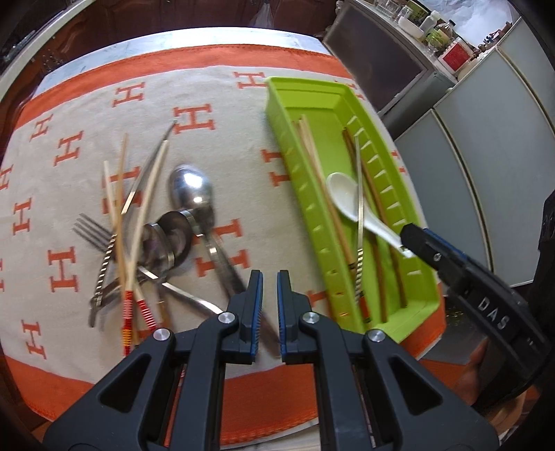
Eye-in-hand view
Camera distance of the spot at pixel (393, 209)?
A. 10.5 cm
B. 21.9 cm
B. 21.9 cm
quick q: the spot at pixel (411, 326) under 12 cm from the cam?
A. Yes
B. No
B. No
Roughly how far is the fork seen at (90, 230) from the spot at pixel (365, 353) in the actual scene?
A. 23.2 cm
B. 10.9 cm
A. 23.2 cm
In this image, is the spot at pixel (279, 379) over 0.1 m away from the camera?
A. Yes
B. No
A. Yes
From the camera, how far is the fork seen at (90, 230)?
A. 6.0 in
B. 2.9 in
A. 6.0 in
